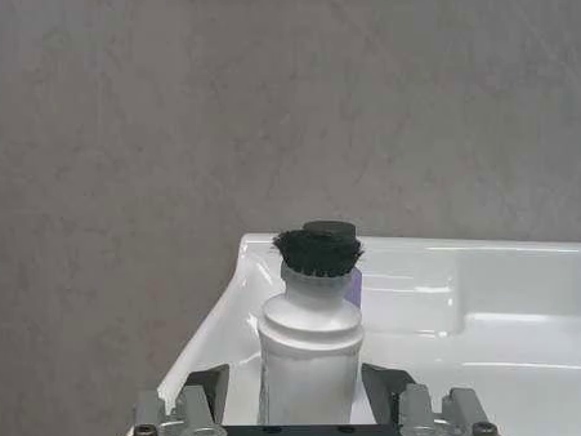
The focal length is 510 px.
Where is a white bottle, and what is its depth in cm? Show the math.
Pixel: (311, 329)
Edges: (262, 343), (361, 343)
Apparent span = 361 - 262 = 99 px
Physical span ≈ 3.6 cm
Depth = focal length × physical span / apparent span = 510 × 3.6 / 99 = 18.5 cm
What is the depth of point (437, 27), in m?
0.456
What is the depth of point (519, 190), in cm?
48.7
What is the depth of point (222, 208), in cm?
53.3
